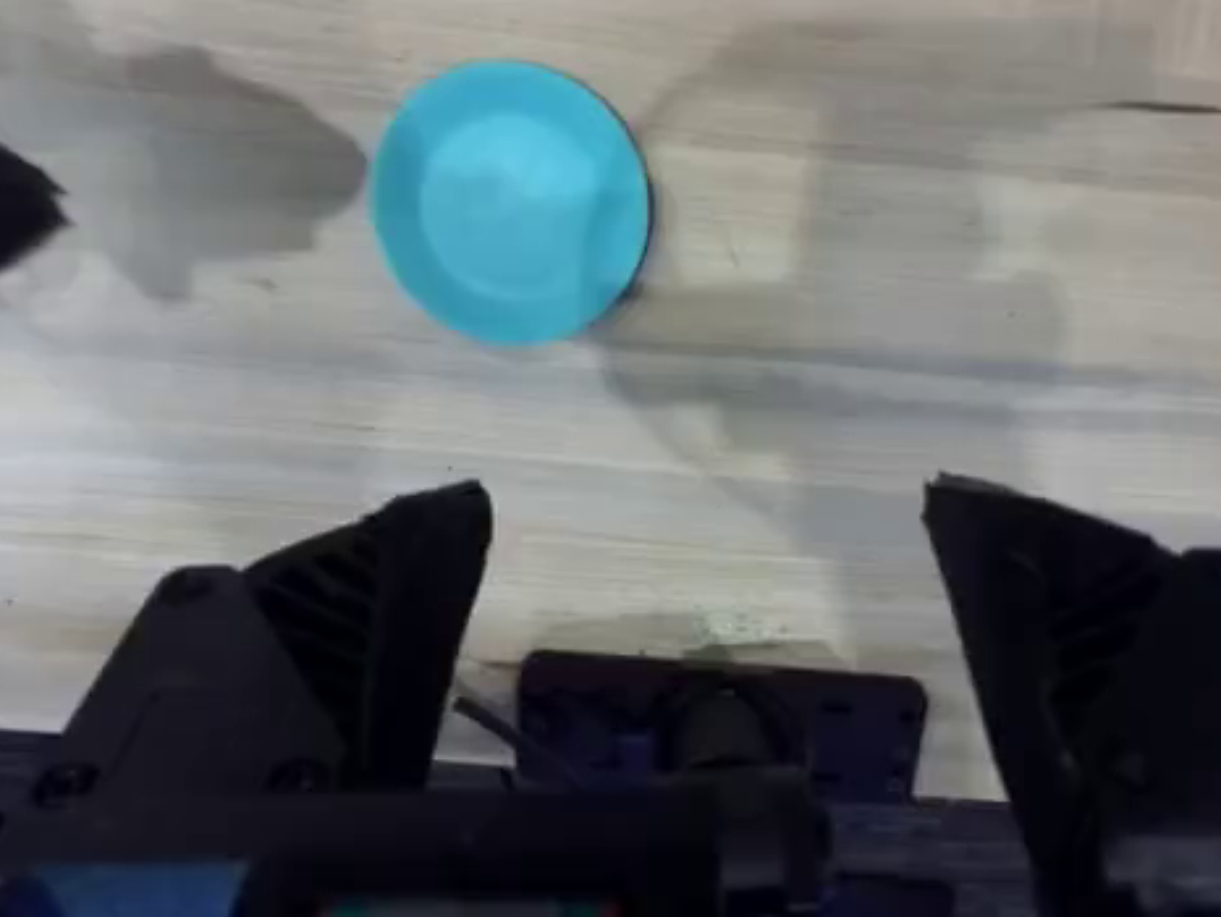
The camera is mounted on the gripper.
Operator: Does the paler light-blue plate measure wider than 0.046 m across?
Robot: yes
